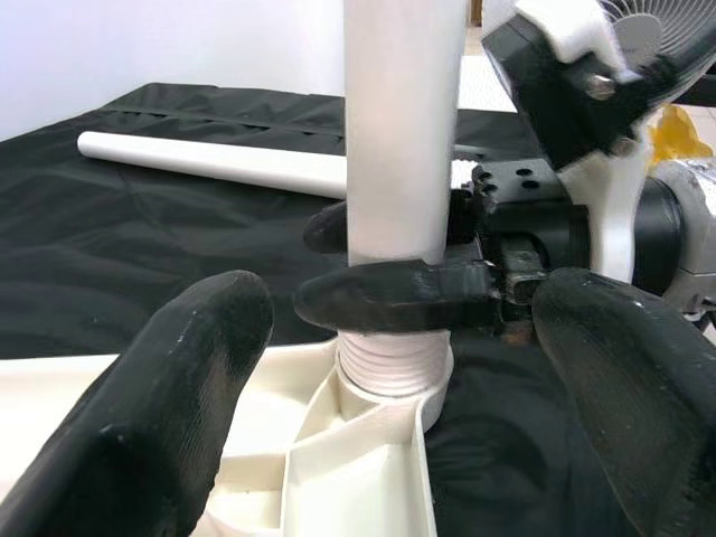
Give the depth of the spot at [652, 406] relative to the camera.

64 mm

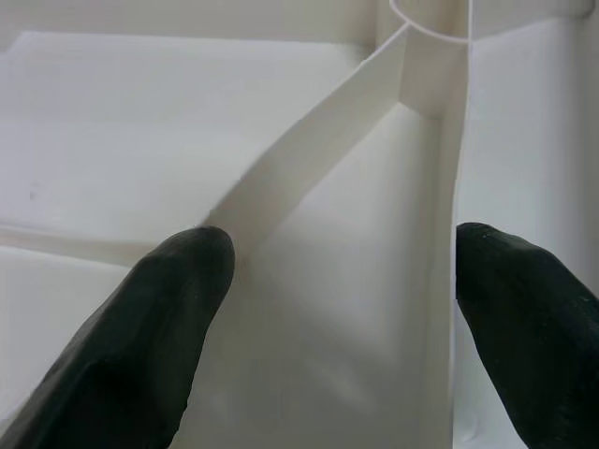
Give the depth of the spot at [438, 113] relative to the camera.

145 mm

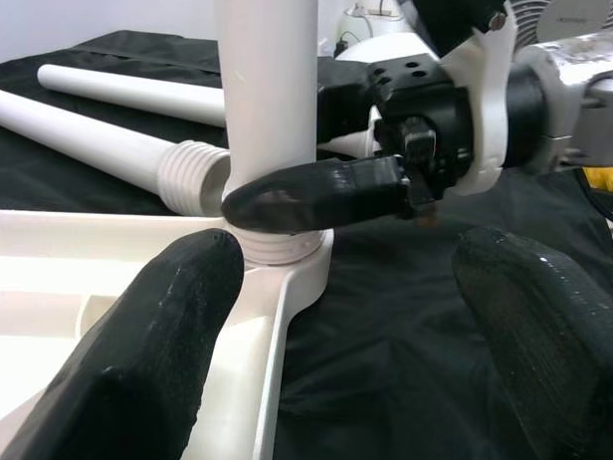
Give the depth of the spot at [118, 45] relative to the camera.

627 mm

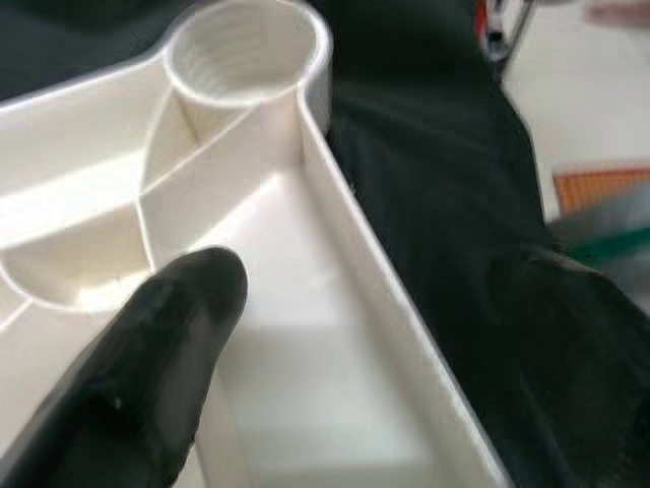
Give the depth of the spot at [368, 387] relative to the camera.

120 mm

